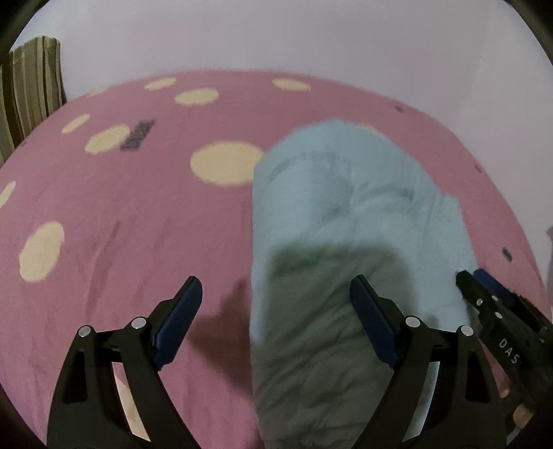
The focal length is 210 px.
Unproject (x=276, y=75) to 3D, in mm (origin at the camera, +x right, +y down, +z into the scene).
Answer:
(0, -446, 531)

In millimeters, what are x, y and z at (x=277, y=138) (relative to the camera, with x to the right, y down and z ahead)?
(1, -131, 309)

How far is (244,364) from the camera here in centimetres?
12.6

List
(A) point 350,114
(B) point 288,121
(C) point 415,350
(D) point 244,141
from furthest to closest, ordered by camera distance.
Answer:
(A) point 350,114
(B) point 288,121
(D) point 244,141
(C) point 415,350

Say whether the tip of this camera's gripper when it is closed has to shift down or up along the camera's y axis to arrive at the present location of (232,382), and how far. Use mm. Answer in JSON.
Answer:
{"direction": "down", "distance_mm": 76}

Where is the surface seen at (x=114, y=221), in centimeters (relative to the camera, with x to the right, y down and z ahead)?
(-17.8, -0.2, 18.4)

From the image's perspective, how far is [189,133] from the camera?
30.0 cm

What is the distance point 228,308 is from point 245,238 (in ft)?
0.225

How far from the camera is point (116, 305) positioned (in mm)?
132

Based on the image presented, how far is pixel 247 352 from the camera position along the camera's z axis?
0.133 metres

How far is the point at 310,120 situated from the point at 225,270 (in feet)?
1.030

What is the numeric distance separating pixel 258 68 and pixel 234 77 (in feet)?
0.409

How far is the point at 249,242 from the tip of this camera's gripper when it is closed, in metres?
0.070

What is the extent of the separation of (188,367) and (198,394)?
2.3 centimetres

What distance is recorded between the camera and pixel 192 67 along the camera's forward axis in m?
0.532

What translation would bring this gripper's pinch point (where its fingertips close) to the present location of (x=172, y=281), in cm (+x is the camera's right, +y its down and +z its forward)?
(-8.6, 1.4, 2.8)

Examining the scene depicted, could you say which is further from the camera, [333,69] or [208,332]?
[333,69]

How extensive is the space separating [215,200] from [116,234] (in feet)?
0.379

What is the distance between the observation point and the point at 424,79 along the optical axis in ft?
1.626

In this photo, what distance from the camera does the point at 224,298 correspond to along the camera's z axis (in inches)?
6.21

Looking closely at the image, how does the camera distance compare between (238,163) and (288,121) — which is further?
(288,121)

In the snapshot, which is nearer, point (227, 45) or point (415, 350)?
point (415, 350)

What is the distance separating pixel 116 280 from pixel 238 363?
0.128m

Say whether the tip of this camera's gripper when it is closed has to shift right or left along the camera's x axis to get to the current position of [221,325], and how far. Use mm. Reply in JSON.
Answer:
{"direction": "left", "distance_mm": 41}

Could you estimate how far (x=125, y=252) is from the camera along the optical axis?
16.5cm

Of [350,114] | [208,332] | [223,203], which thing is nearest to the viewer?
[208,332]

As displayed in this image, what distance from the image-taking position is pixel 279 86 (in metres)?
0.459
